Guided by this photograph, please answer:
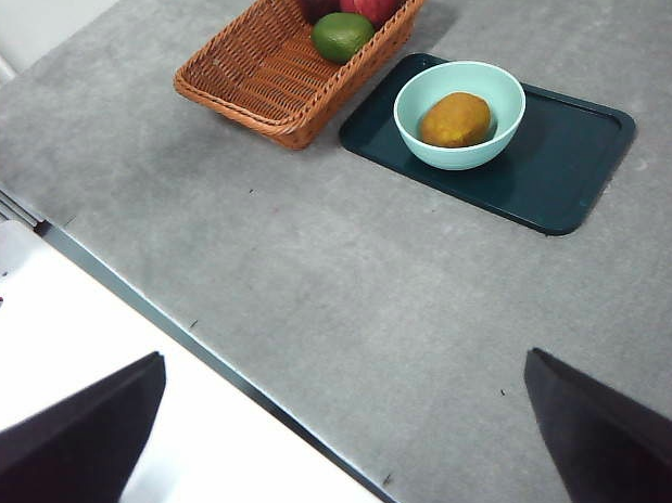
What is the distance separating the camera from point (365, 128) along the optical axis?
0.541 metres

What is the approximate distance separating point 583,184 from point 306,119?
269 mm

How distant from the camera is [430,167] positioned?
19.52 inches

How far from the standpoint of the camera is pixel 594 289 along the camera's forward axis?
0.395 meters

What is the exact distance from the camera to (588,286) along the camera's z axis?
39.8cm

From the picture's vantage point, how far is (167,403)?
418 mm

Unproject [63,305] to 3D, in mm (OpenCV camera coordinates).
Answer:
(-269, 53, 492)

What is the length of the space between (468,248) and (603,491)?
35.7 centimetres

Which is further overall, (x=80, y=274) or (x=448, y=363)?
(x=80, y=274)

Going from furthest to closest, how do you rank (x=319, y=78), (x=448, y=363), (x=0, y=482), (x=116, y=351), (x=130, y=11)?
(x=130, y=11)
(x=319, y=78)
(x=116, y=351)
(x=448, y=363)
(x=0, y=482)

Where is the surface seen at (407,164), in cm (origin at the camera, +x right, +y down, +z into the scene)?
(7.4, -9.0, 50.2)

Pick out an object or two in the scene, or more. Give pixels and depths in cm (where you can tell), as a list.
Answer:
- golden fruit [454, 119]: 45.7 cm
- grey desk [347, 314]: 42.7 cm
- mint bowl [499, 128]
- dark plate [569, 173]: 45.5 cm

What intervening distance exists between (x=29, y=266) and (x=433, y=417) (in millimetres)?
443

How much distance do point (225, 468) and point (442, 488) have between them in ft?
0.535

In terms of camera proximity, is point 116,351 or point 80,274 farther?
point 80,274

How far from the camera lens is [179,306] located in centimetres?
46.6

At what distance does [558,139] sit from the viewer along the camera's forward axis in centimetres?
48.0

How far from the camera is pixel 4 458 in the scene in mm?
77
